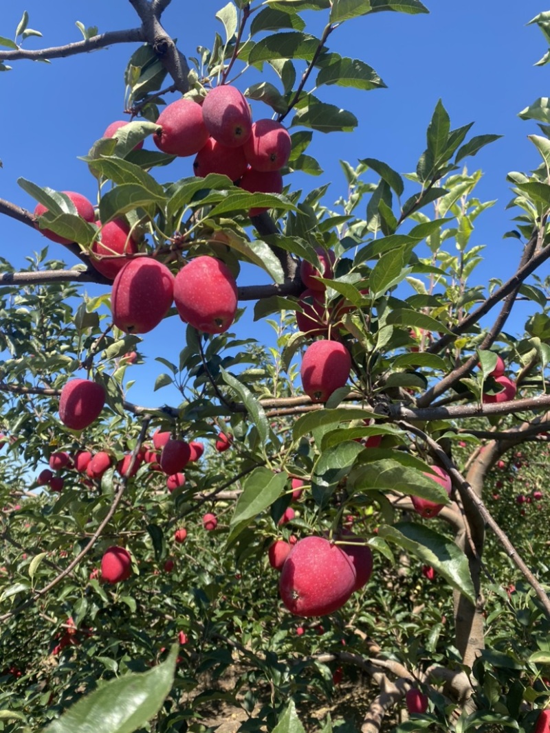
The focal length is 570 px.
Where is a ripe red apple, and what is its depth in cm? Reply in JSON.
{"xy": [206, 295], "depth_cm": 42.8}
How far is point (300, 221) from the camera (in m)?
0.550
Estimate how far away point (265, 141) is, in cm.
46.1
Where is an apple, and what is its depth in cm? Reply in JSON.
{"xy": [316, 578], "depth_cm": 40.4}
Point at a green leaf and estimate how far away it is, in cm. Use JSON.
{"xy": [433, 553], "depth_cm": 36.0}
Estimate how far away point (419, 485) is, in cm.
36.6
